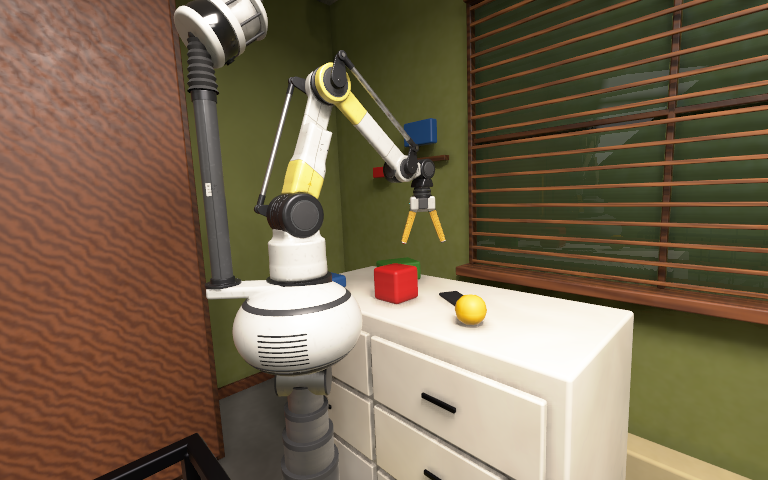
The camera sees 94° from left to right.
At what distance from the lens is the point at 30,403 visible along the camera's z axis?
1263mm

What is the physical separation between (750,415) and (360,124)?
1732mm

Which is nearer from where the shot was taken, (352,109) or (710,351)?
(352,109)

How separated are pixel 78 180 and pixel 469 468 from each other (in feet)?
5.356

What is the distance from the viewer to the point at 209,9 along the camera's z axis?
82.2 centimetres

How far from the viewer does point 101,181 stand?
135.9 centimetres

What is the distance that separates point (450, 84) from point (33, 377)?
88.91 inches

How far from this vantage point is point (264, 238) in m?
2.471

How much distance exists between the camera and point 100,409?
4.602 feet

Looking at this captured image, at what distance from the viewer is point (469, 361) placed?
96.5 cm

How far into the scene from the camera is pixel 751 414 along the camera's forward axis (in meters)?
1.303

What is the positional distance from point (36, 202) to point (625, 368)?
2.044m

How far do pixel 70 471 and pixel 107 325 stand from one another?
1.808 ft

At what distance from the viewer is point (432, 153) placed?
7.181 feet

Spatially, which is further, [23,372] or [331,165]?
[331,165]

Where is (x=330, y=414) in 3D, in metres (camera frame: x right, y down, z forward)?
(-0.221, 0.721, 1.478)

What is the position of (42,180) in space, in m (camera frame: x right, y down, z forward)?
(-1.190, -0.207, 1.247)

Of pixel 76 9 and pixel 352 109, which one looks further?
pixel 76 9

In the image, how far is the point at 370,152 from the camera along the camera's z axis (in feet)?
8.476

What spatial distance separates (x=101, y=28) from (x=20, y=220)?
752mm

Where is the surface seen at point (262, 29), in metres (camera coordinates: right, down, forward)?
(-0.319, -0.553, 0.940)

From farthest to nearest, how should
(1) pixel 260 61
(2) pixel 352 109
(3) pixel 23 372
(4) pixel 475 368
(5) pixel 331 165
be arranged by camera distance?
1. (5) pixel 331 165
2. (1) pixel 260 61
3. (3) pixel 23 372
4. (2) pixel 352 109
5. (4) pixel 475 368

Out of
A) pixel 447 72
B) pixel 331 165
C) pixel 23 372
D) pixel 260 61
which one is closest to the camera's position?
pixel 23 372
